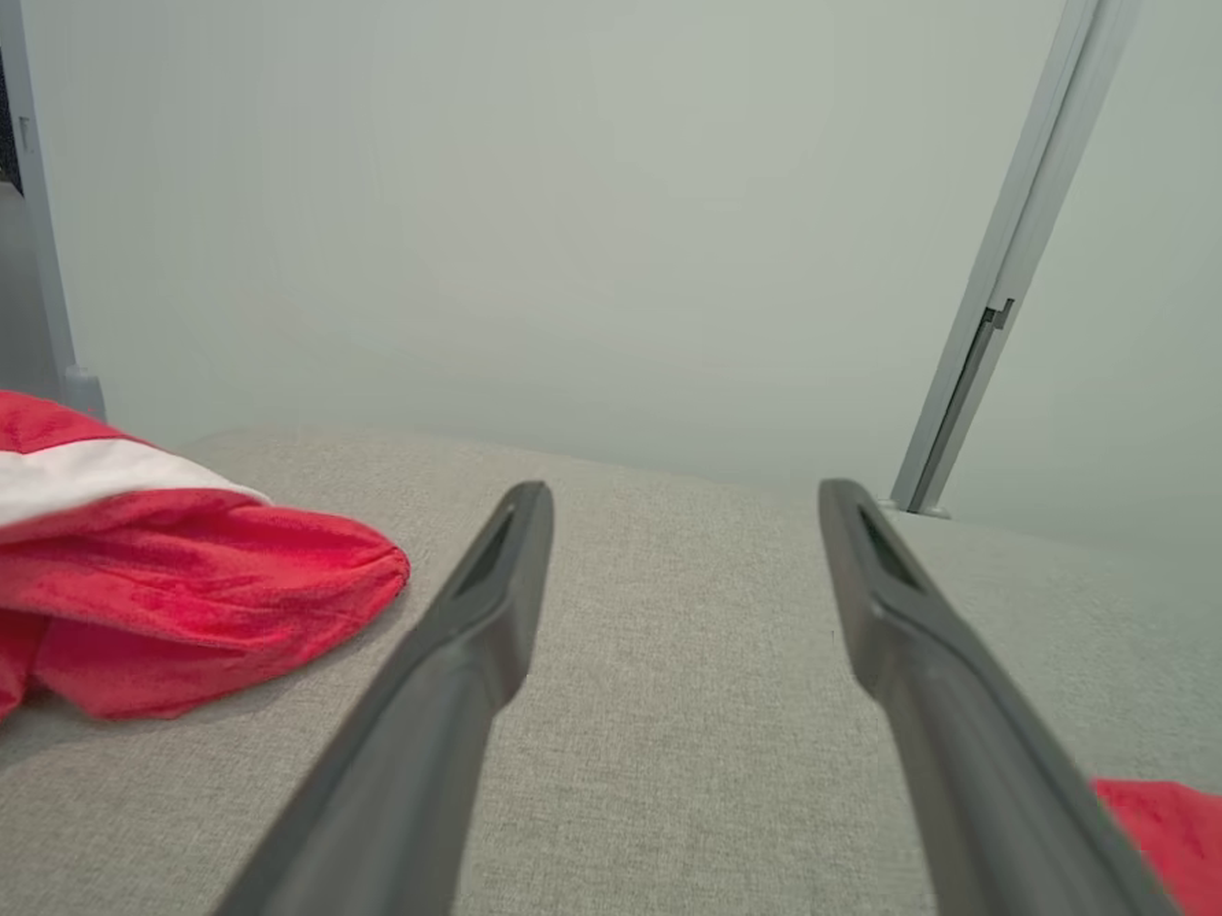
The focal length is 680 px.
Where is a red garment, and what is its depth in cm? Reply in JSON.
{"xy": [52, 561], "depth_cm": 21.0}
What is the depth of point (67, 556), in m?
0.216
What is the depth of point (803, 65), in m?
0.624
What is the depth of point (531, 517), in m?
0.093
